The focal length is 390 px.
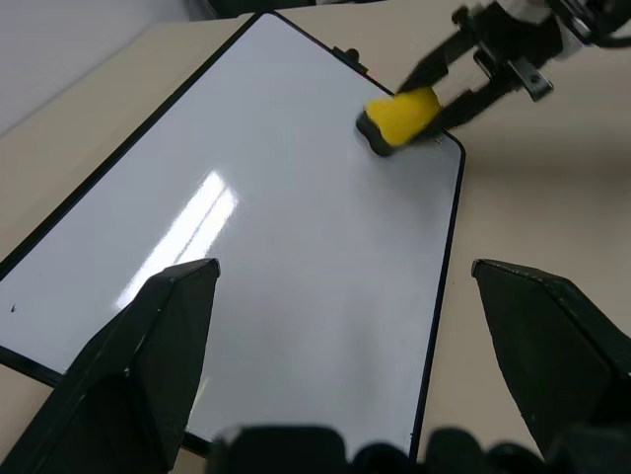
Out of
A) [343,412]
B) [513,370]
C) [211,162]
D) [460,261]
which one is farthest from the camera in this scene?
[460,261]

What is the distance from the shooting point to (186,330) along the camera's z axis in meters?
0.079

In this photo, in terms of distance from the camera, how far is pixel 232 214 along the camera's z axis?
0.657ft

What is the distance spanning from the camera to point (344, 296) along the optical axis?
207mm

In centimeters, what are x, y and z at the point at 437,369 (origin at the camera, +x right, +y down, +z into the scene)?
(6.7, 7.2, 21.2)

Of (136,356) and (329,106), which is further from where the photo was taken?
(329,106)

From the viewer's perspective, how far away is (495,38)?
0.230 meters

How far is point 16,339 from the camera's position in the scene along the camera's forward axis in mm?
137

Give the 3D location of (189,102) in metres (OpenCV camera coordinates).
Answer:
(-0.073, -0.080, 0.223)

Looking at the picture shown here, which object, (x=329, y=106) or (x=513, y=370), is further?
(x=329, y=106)

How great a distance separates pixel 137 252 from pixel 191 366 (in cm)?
10.5

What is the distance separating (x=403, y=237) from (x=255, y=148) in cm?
10.7

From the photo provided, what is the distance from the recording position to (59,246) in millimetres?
158

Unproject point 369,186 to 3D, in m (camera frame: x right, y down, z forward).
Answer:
(0.036, -0.035, 0.254)

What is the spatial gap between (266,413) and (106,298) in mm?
81

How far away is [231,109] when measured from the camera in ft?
0.767

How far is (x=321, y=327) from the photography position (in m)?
0.193

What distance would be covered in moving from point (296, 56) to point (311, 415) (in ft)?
0.800

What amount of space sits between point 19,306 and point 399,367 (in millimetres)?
171

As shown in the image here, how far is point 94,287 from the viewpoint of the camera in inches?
6.15

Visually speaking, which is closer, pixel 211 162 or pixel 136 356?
pixel 136 356

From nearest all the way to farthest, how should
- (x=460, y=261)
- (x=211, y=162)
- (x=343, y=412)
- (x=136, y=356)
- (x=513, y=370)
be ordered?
(x=136, y=356) < (x=513, y=370) < (x=343, y=412) < (x=211, y=162) < (x=460, y=261)

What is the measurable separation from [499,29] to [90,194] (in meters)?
0.243
